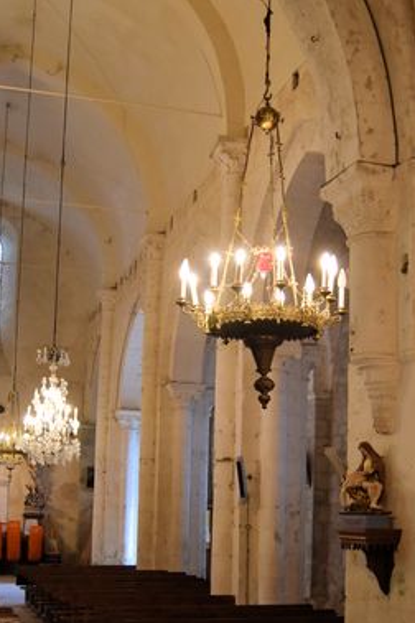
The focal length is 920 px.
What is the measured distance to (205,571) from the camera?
749 inches

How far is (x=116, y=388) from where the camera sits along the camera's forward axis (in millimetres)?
21950

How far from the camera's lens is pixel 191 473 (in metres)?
17.2

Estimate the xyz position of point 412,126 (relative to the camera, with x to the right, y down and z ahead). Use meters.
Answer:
(1.82, -1.63, 8.38)

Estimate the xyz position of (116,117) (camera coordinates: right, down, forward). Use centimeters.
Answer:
(-174, -367, 1830)

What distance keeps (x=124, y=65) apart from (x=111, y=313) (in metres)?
7.69

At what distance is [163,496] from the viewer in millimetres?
17204

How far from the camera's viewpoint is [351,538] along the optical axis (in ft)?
25.6

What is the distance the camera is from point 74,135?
838 inches

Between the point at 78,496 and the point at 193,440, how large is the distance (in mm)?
10190

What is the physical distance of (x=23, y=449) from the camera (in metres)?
19.3

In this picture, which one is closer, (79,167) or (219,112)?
(219,112)

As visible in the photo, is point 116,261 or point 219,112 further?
point 116,261

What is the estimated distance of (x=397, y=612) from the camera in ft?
25.3

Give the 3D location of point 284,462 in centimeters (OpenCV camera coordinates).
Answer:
(102, 200, 1212)

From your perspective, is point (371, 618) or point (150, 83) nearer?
point (371, 618)

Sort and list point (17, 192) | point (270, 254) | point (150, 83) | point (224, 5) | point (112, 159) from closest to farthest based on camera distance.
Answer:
1. point (270, 254)
2. point (224, 5)
3. point (150, 83)
4. point (112, 159)
5. point (17, 192)

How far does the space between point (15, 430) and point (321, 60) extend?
11.5 meters

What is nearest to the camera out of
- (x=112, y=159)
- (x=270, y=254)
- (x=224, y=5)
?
(x=270, y=254)

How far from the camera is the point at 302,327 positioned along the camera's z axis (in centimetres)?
711

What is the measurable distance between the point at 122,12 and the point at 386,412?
979cm

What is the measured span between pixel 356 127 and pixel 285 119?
12.4 ft

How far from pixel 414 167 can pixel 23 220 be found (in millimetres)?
20705
